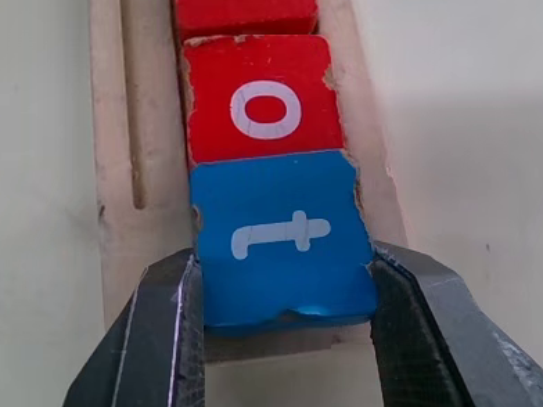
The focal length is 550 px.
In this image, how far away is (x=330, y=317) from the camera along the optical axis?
0.299 ft

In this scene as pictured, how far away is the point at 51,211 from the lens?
4.41 inches

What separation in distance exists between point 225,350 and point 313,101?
5.3 centimetres

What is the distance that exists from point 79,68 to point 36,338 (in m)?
0.062

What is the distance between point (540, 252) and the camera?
0.380 feet

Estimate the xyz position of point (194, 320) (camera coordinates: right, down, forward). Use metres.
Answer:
(-0.012, 0.018, 0.082)

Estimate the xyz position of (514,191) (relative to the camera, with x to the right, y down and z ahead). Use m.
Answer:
(0.052, -0.002, 0.121)

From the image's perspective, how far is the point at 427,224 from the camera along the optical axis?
0.116 m

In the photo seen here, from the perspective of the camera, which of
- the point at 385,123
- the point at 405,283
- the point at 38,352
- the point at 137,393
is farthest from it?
the point at 385,123

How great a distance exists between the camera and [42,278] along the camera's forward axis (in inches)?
4.20

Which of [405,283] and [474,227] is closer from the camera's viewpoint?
[405,283]

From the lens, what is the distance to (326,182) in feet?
0.333

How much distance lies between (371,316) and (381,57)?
66 mm

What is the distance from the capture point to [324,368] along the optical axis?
103 millimetres

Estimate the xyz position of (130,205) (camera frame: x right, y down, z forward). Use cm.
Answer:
(-2.8, 0.0, 10.9)

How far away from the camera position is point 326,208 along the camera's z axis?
0.099m

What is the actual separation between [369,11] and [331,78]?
0.028m

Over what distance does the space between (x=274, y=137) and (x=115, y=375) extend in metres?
0.062

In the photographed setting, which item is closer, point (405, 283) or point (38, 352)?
point (405, 283)

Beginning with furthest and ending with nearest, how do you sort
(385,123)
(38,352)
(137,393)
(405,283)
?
(385,123) → (38,352) → (405,283) → (137,393)

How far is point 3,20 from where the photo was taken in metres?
0.129

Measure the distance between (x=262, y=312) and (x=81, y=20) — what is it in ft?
0.280

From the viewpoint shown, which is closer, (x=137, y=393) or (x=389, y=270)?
(x=137, y=393)
